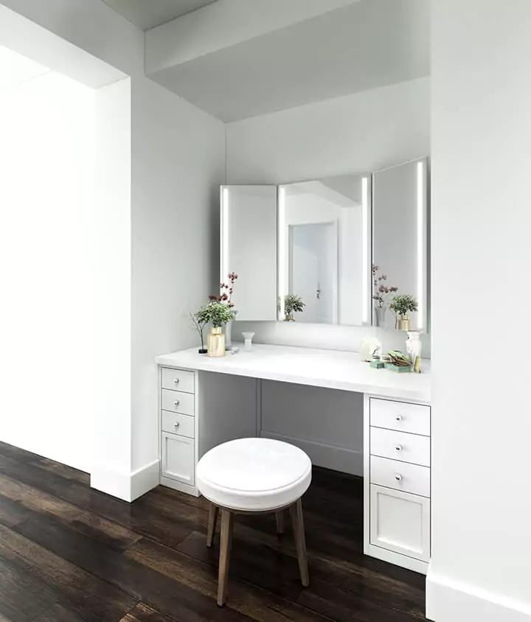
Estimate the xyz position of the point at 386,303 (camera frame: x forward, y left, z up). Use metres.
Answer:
(2.32, -0.69, 0.04)

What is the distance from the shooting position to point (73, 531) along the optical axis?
199 cm

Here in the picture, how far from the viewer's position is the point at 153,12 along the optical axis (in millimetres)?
2125

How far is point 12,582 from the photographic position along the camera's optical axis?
163 centimetres

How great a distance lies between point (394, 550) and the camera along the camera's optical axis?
174cm

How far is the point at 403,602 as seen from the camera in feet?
5.04

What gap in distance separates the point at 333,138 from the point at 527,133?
142cm

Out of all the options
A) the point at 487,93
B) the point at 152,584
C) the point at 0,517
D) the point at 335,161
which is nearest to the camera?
the point at 487,93

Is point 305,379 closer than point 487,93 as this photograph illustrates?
No

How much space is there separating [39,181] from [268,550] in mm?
2685

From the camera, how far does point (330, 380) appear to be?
6.08 ft

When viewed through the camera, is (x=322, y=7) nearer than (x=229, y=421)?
Yes

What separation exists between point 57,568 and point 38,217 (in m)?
2.15

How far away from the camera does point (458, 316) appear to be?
4.64ft

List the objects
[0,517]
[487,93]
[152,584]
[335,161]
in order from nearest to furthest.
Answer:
1. [487,93]
2. [152,584]
3. [0,517]
4. [335,161]

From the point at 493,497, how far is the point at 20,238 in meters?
3.19

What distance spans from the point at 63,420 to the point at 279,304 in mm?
1645

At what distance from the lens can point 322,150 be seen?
258 cm

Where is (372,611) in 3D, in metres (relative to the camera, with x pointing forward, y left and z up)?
(1.50, -0.39, -1.10)

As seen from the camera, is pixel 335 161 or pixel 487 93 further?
pixel 335 161

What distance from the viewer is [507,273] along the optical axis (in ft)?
4.36

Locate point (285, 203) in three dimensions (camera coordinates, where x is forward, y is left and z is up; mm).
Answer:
(2656, -127, 700)

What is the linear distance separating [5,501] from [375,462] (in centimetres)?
202
